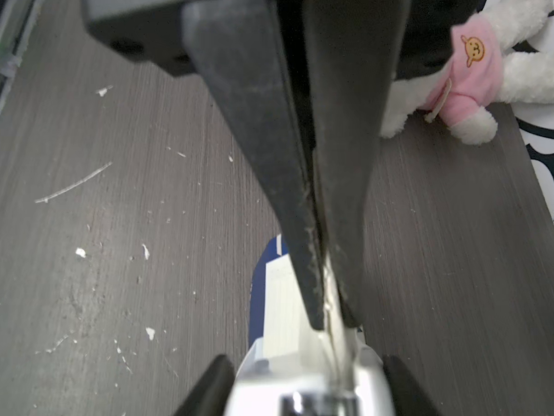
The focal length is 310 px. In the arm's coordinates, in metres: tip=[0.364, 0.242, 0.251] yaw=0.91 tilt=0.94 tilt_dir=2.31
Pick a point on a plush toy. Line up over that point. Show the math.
Plush toy: pixel (480, 77)
Spot straight below the gripper: (263, 361)
Gap right in the image ≈ 0.256 m
Gap up in the image ≈ 0.316 m
Image right, in the arm's axes = (cos(yaw), sin(yaw)) = (cos(0.91), sin(0.91)) = (0.614, 0.790)
Image up, in the arm's axes = (-sin(yaw), cos(yaw)) = (-0.790, 0.614)
Move = gap right × image right + gap up × image up = 0.256 × (0.614, 0.790) + 0.316 × (-0.790, 0.614) = (-0.092, 0.396) m
Target = tip + move = (0.364, 0.242) + (-0.092, 0.396) = (0.272, 0.638) m
Length of the move = √((-0.092)² + 0.396²) = 0.407 m
Already lined up (within 0.02 m)? 0.407 ≥ 0.02, so no
